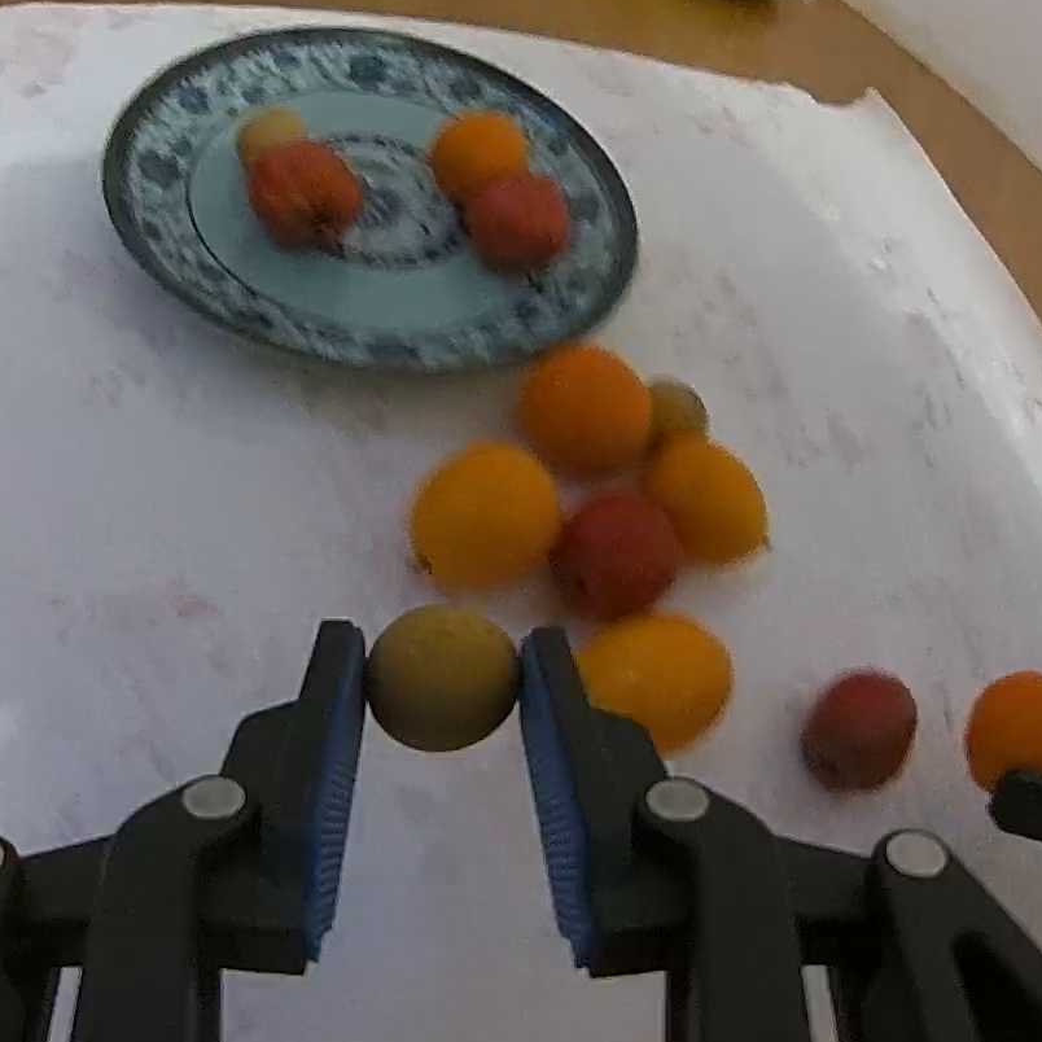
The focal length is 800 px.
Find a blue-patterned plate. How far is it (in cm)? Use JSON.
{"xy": [405, 298], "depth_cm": 23.4}
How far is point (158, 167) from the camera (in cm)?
23.5
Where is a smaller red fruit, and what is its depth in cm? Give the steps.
Position in the image: (520, 215)
Opposite edges: (503, 177), (534, 268)
Span in the image = √((534 - 503)² + (268 - 177)²) = 96 px
True span ≈ 3.0 cm
Depth = focal length × true span / span in the image = 800 × 3.0 / 96 = 25.0 cm
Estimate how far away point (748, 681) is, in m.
0.20
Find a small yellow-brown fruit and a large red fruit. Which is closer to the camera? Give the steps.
Small yellow-brown fruit: at (441, 666), depth ≈ 11.3 cm
Large red fruit: at (613, 555), depth ≈ 18.0 cm
Compare the depths: 11.3 < 18.0
Answer: small yellow-brown fruit
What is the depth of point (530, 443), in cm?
22.1
